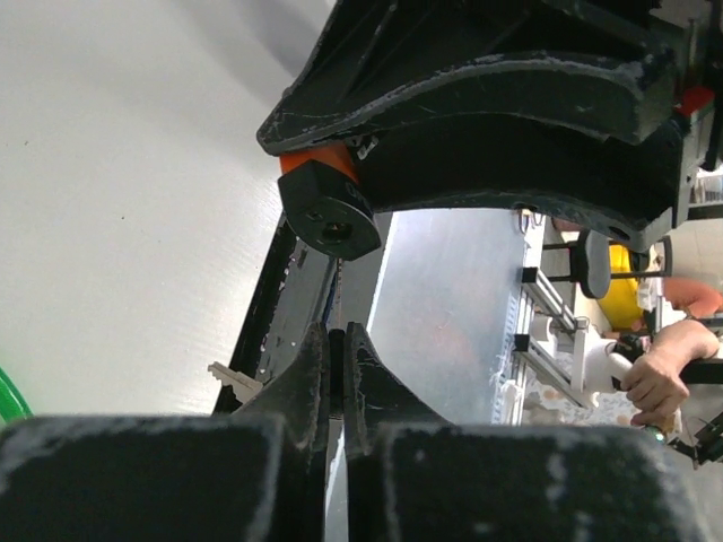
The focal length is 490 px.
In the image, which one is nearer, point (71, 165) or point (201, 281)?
point (71, 165)

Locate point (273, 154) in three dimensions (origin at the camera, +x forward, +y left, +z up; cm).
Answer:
(16.7, 3.0, 4.0)

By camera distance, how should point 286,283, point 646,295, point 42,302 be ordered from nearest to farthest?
point 42,302
point 286,283
point 646,295

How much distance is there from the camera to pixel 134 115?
1.004 ft

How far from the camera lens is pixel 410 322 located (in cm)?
55.3

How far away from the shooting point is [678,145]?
0.119 meters

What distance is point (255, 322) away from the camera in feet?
1.258

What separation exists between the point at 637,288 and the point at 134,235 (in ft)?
13.511

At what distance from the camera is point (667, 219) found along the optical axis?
150mm

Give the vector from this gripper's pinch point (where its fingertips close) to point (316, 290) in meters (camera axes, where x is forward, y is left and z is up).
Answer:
(0.283, 0.033, 0.000)

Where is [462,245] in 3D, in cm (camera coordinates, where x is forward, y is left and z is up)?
(66.4, -13.6, 3.4)

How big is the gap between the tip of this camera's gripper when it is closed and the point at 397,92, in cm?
7.1

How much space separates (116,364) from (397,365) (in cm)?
30.5

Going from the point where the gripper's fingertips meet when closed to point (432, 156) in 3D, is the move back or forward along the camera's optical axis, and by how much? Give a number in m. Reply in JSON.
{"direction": "forward", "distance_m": 0.039}

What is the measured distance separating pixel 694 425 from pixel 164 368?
2.756 feet

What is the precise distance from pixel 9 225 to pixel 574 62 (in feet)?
0.901

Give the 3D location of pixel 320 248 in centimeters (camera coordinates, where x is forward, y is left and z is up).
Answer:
(18.0, 1.5, 0.8)

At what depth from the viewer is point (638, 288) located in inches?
147.06

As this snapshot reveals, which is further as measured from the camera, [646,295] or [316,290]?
[646,295]

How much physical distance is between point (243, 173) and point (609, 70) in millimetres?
315

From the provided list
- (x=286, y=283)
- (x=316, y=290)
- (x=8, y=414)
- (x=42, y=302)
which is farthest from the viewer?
(x=316, y=290)

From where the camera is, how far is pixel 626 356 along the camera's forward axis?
96.5 cm

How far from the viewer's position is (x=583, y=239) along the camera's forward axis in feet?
6.958

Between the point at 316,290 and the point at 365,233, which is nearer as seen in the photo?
the point at 365,233

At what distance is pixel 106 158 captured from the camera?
0.955 feet

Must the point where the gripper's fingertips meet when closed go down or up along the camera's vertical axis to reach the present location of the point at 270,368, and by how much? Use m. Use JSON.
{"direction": "down", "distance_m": 0.060}

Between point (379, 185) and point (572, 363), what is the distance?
0.917 meters
